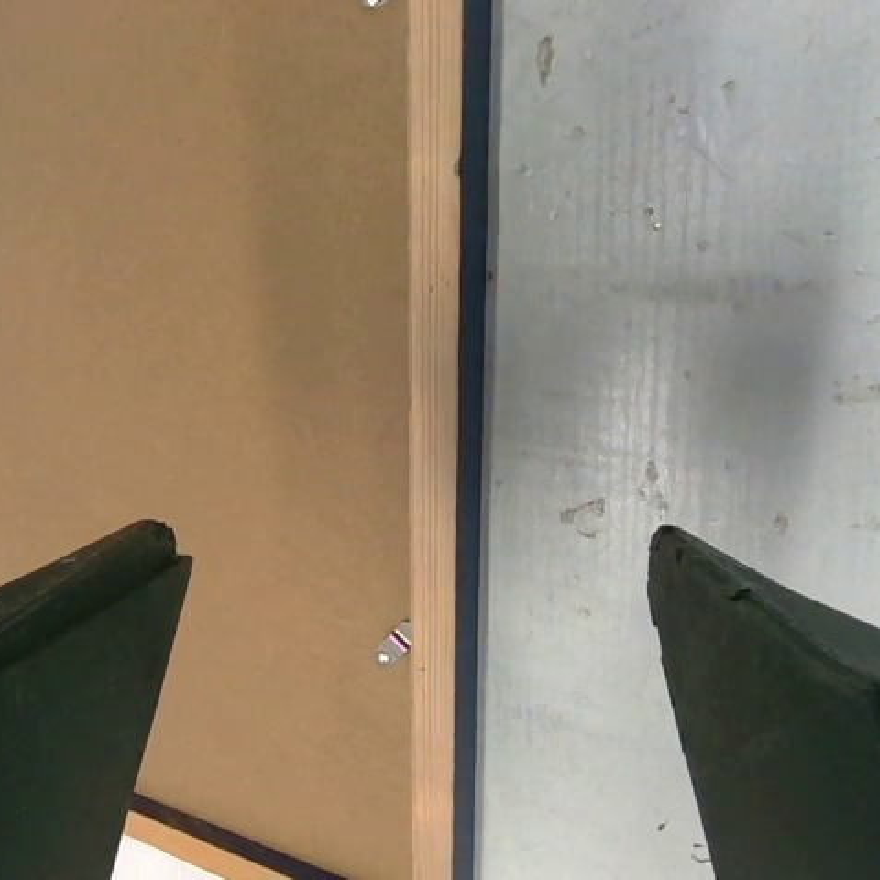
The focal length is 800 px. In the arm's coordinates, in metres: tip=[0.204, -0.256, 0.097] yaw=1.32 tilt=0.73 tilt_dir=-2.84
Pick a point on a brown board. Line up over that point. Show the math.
Brown board: pixel (99, 184)
Spot straight below the gripper: (553, 432)
Offset right in the picture ≈ -0.165 m
Offset up in the picture ≈ 0.070 m
Picture right, in the arm's axes = (cos(yaw), sin(yaw)) = (cos(1.32), sin(1.32)) = (0.248, 0.969)
Picture up, in the arm's axes = (-sin(yaw), cos(yaw)) = (-0.969, 0.248)
Move = offset right × picture right + offset up × picture up = -0.165 × (0.248, 0.969) + 0.070 × (-0.969, 0.248) = (-0.109, -0.143) m
Target = tip + move = (0.204, -0.256) + (-0.109, -0.143) = (0.095, -0.399) m
Length of the move = √((-0.109)² + (-0.143)²) = 0.180 m
Lined up before the move (within 0.02 m)? 0.180 ≥ 0.02, so no
